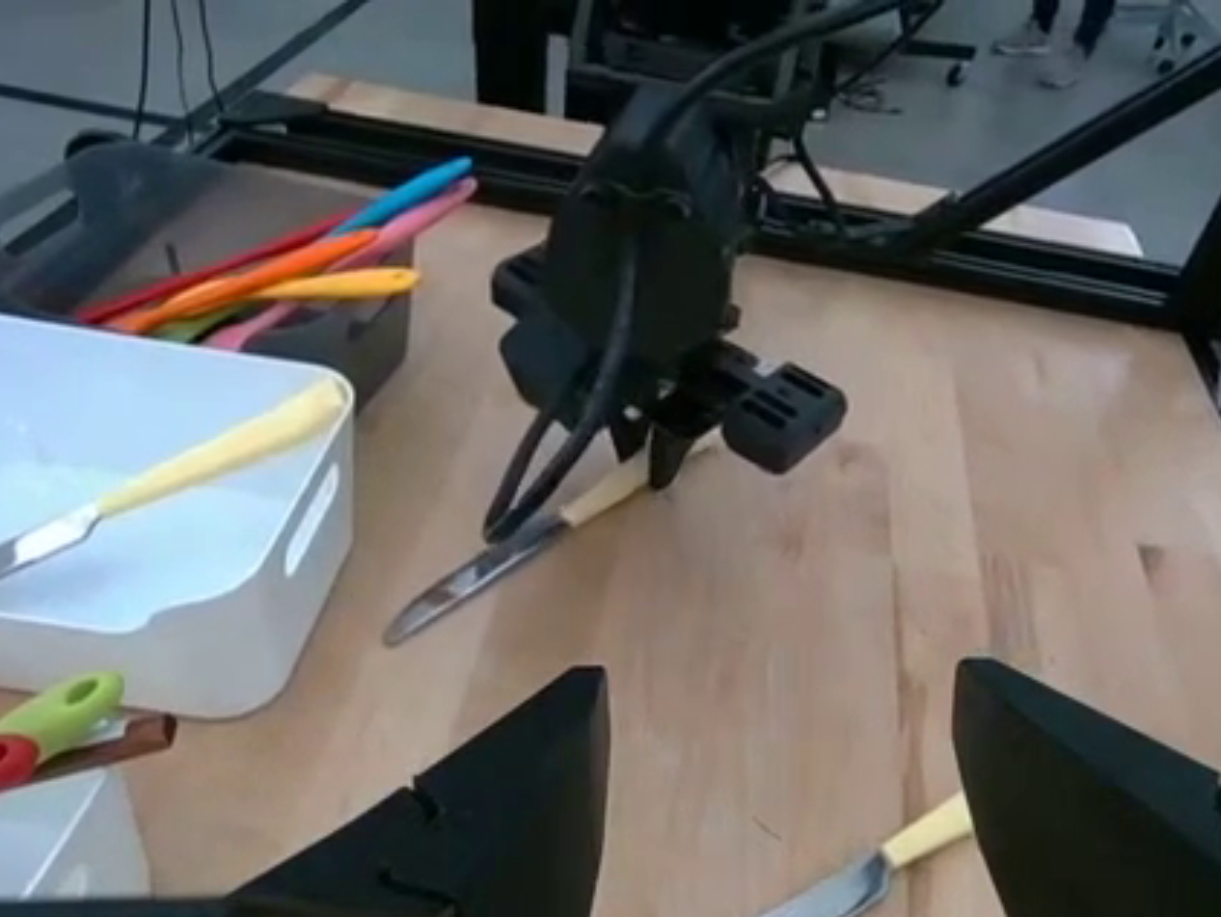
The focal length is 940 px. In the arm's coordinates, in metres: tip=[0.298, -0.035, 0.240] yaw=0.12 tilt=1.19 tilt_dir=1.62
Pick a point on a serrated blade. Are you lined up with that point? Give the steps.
Serrated blade: pixel (849, 892)
Going straight down, the gripper lands: below the picture
Error right in the picture ≈ 0.086 m
Error up in the picture ≈ 0.098 m
Picture right, in the arm's axes = (cos(yaw), sin(yaw)) = (cos(0.12), sin(0.12)) = (0.993, 0.120)
Picture up, in the arm's axes = (-sin(yaw), cos(yaw)) = (-0.120, 0.993)
Move = error right * picture right + error up * picture up = 0.086 * (0.993, 0.120) + 0.098 * (-0.120, 0.993) = (0.074, 0.108) m
Target = tip + move = (0.298, -0.035) + (0.074, 0.108) = (0.372, 0.073) m
Distance to move = sqrt(0.074^2 + 0.108^2) = 0.131 m
Lined up (within 0.02 m)? 0.131 >= 0.02, so no
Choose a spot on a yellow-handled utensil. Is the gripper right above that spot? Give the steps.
Yellow-handled utensil: pixel (258, 438)
Going straight down, the gripper lands: below the picture
Error right in the picture ≈ -0.161 m
Error up in the picture ≈ 0.243 m
Picture right, in the arm's axes = (cos(yaw), sin(yaw)) = (cos(0.12), sin(0.12)) = (0.993, 0.120)
Picture up, in the arm's axes = (-sin(yaw), cos(yaw)) = (-0.120, 0.993)
Move = error right * picture right + error up * picture up = -0.161 * (0.993, 0.120) + 0.243 * (-0.120, 0.993) = (-0.189, 0.222) m
Target = tip + move = (0.298, -0.035) + (-0.189, 0.222) = (0.109, 0.187) m
Distance to move = sqrt((-0.189)^2 + 0.222^2) = 0.292 m
Lined up (within 0.02 m)? 0.292 >= 0.02, so no
